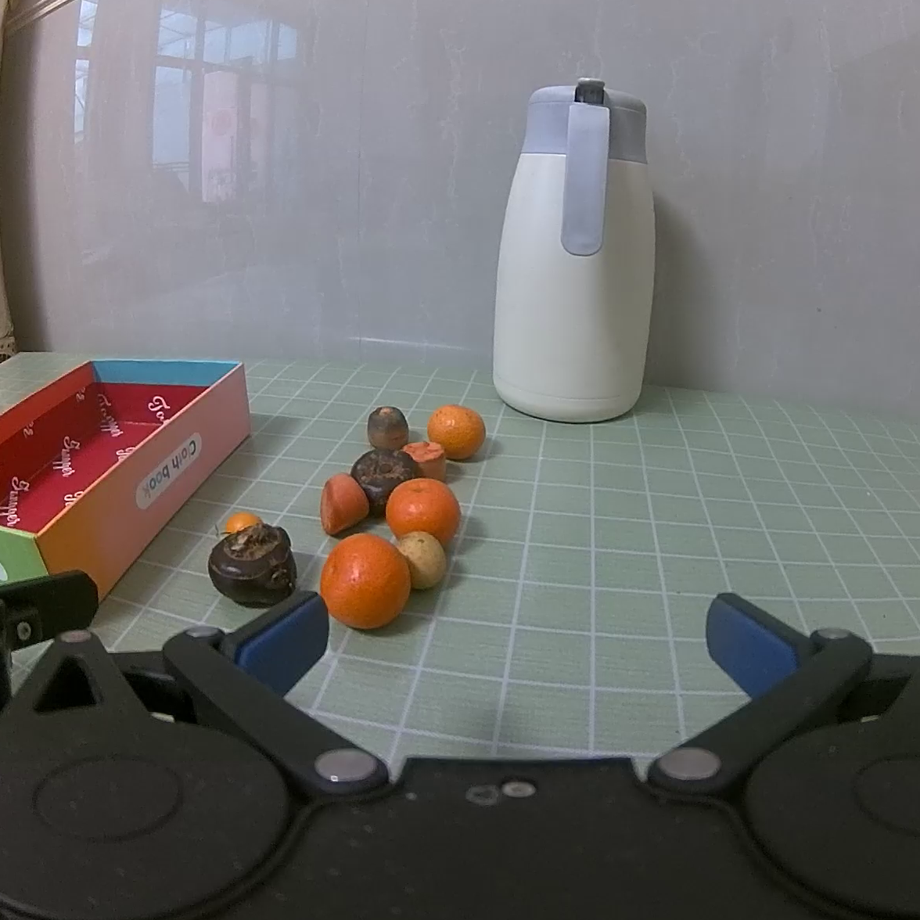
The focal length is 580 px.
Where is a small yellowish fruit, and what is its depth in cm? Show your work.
Pixel: (422, 559)
Edge pixels: (413, 531), (434, 585)
Span in pixels = sqrt((434 - 413)^2 + (585 - 531)^2) = 58 px
Real span: about 2.8 cm
Distance from the camera = focal length * real span / span in pixels = 580 * 2.8 / 58 = 28.0 cm
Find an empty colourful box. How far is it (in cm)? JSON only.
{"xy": [104, 493], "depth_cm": 24.7}
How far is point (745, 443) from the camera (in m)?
0.457
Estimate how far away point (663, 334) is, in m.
0.562
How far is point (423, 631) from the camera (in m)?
0.261
